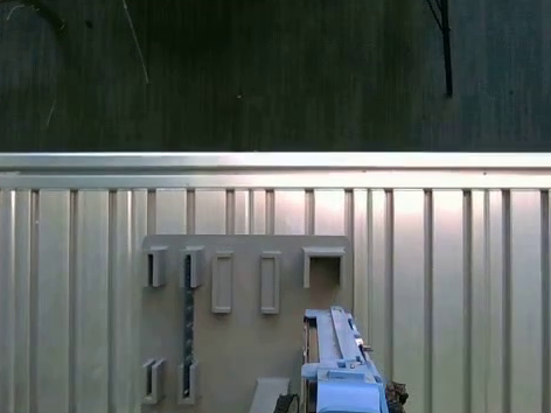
<question>What is the distance between the camera and the grey fixture plate near (246, 333)?</question>
<answer>45 centimetres</answer>
<question>What is the distance between the camera and the disk near (340, 390)?</question>
<answer>12 centimetres</answer>
<question>What is the distance between the camera and the spot at (0, 116)?</question>
<answer>136 centimetres</answer>
